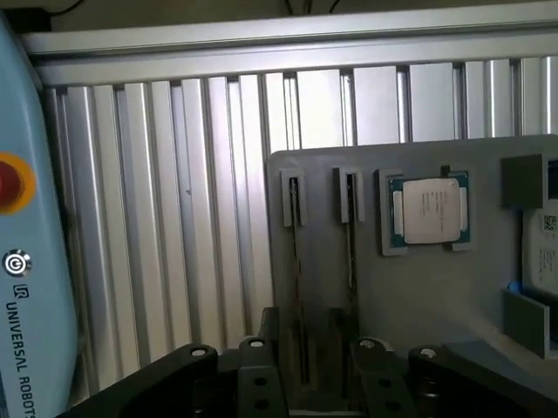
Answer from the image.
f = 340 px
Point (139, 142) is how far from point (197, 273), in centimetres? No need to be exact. ~10 centimetres.
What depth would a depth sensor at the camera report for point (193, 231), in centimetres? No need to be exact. ~25 centimetres.
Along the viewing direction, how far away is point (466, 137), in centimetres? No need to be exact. ~24 centimetres.
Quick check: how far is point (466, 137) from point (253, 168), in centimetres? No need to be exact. ~15 centimetres.
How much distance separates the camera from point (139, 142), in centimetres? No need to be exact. ~24 centimetres.
